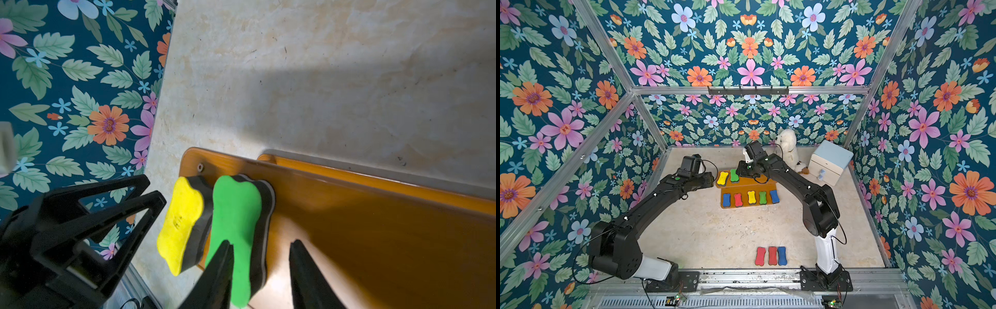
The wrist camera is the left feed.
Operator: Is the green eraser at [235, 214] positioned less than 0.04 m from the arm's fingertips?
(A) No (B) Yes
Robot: B
